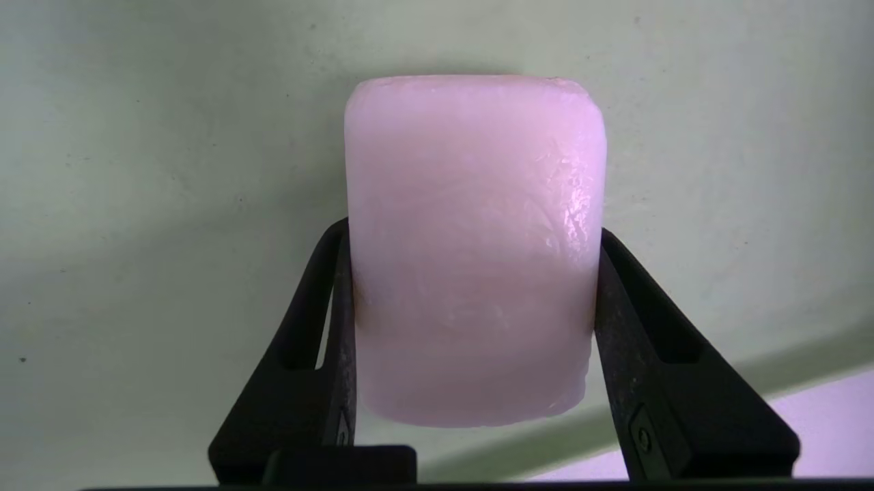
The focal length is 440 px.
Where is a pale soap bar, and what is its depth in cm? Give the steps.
Location: (471, 252)
Endpoints: (475, 75), (475, 426)
Size in pixels = 426 − 75 = 351 px
Real size ≈ 9.0 cm
Depth = focal length × real size ÷ size in pixels = 440 × 9.0 ÷ 351 = 11.3 cm
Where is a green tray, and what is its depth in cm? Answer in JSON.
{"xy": [136, 170], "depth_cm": 12.7}
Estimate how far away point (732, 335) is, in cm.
14.8
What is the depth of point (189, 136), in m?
0.126
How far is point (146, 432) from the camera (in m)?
0.144
